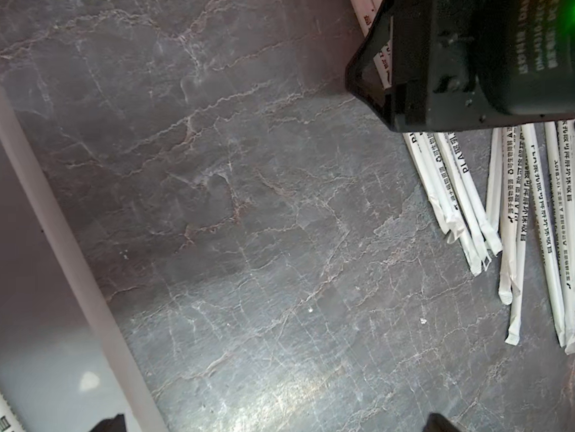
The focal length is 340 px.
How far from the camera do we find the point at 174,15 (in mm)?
199

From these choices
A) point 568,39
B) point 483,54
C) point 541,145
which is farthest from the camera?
point 541,145

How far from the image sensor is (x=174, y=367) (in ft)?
0.570

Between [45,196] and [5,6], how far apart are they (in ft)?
0.287

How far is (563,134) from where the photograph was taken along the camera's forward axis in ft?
1.135

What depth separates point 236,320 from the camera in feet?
0.632

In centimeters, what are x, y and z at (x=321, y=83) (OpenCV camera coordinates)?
(2.2, -8.3, 23.8)

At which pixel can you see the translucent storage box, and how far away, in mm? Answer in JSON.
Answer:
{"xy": [63, 232], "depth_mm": 159}

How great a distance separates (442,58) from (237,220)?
0.125m

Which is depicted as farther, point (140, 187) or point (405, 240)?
point (405, 240)

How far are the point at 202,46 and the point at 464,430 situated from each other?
315 millimetres

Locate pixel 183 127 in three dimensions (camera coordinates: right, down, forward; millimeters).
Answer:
(-59, -46, 193)

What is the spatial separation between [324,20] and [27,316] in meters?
0.242

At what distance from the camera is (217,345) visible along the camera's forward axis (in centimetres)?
18.6

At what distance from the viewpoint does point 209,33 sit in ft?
0.679

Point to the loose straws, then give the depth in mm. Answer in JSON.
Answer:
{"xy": [524, 211], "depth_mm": 312}

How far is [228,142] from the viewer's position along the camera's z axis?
0.204 metres

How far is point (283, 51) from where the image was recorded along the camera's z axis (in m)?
0.228
